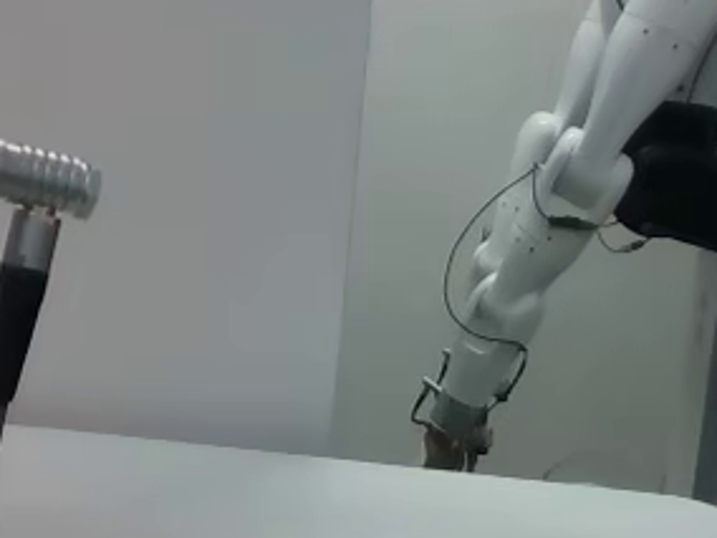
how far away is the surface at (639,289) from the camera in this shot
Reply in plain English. Around 105 inches.
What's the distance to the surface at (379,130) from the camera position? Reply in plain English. Maybe 106 inches.
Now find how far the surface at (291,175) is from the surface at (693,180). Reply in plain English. About 49 inches apart.
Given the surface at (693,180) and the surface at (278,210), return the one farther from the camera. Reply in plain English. The surface at (693,180) is more distant.
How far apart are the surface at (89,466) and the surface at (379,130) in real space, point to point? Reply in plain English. That's roughly 80 inches.
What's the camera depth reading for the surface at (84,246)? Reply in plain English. Its depth is about 30 inches.
